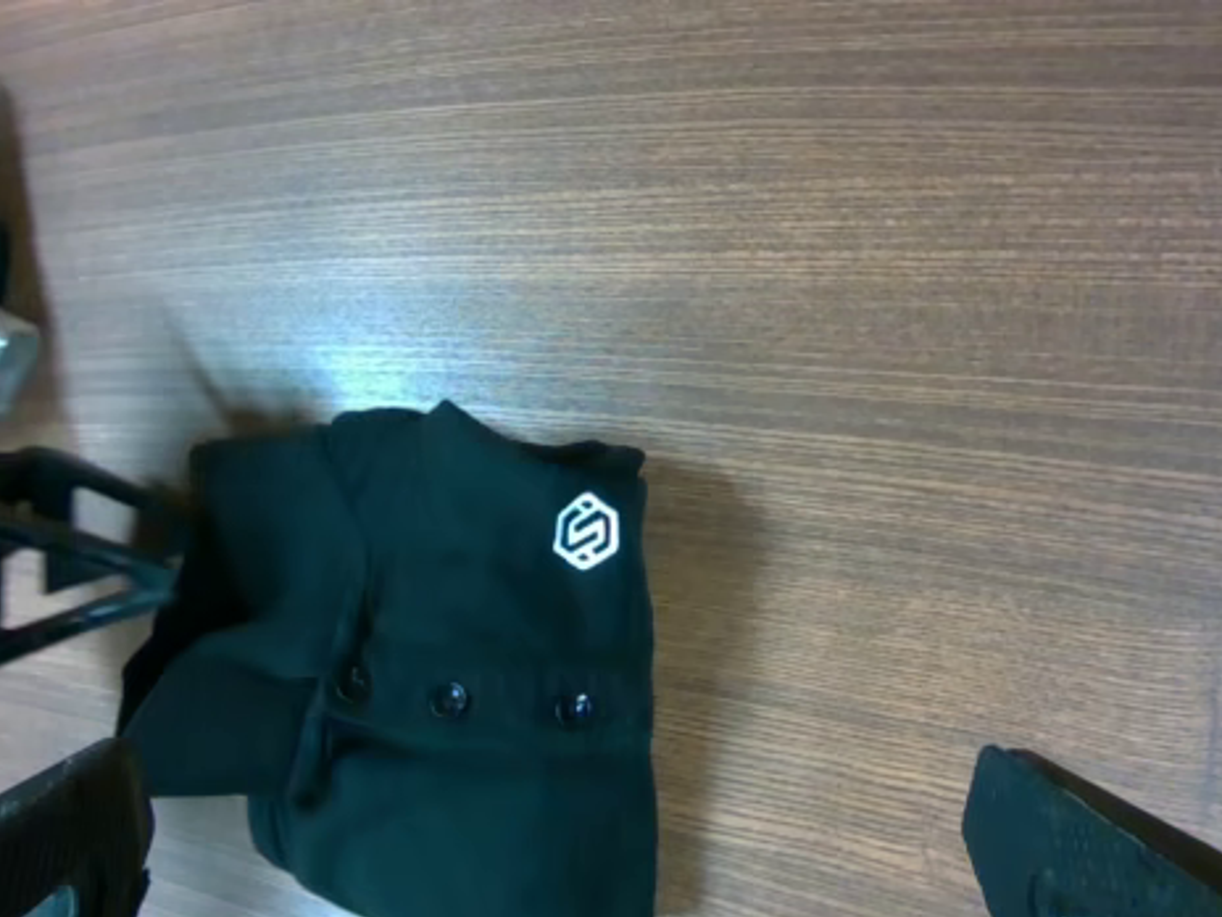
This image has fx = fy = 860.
Before the grasp: does the small white logo at 588,523 fit within a 1 centimetre grip aperture? Return a boolean. false
So how far away from us is the small white logo at 588,523 in this picture? Answer in centimetres. Round it. approx. 28 centimetres
What is the direct line distance between the black garment at 388,673 and the small white logo at 588,523? Answer in centimetres. Round it. approx. 9 centimetres
The black garment at 388,673 — depth? Answer in centimetres. Round it. approx. 30 centimetres
